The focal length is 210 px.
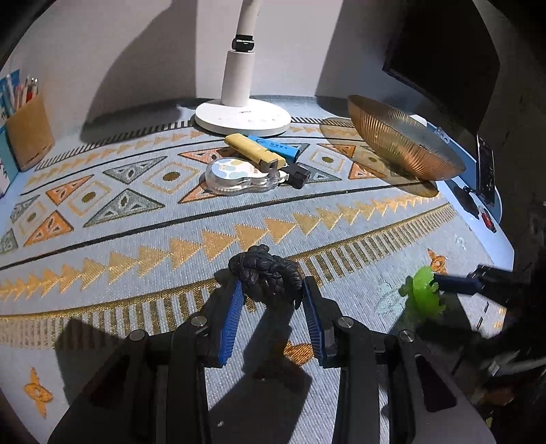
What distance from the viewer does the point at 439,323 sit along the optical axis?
12.6cm

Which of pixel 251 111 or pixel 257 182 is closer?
pixel 257 182

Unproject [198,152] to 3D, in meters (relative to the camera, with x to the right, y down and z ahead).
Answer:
(-0.087, -0.090, 0.230)

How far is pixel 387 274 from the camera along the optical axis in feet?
0.530

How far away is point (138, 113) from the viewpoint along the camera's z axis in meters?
0.290

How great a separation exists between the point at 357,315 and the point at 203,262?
0.118 meters

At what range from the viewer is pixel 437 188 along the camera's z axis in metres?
0.310

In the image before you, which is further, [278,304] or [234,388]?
[278,304]

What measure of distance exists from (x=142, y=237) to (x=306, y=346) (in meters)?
0.144

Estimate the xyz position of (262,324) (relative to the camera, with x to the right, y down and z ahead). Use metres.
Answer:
(-0.005, 0.060, 0.121)

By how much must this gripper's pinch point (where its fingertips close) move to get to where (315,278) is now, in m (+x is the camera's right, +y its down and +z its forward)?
(0.033, 0.003, 0.018)

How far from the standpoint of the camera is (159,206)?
0.168m

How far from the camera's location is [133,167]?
19.7cm

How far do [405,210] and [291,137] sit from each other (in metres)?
0.194

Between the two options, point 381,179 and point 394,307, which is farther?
point 381,179

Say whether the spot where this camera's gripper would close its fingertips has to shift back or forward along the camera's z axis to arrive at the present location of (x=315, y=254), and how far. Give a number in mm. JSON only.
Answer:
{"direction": "forward", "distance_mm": 32}

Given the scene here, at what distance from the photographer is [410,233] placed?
20.4 cm

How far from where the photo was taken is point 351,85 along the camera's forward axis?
1.378 feet

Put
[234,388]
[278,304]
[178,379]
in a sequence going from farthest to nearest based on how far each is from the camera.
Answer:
[278,304], [234,388], [178,379]

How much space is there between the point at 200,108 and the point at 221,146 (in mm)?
112

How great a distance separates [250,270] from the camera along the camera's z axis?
0.123 m

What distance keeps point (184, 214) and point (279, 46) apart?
1.259 feet

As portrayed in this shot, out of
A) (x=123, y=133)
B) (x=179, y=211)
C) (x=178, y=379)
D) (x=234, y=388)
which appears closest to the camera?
(x=178, y=379)

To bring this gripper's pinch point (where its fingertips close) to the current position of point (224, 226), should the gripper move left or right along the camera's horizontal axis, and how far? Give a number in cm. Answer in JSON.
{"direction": "left", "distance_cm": 3.7}

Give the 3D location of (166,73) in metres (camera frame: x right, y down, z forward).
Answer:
(-0.190, -0.279, 0.270)

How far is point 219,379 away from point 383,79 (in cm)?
69.8

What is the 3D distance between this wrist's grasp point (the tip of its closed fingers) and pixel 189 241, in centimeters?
6.9
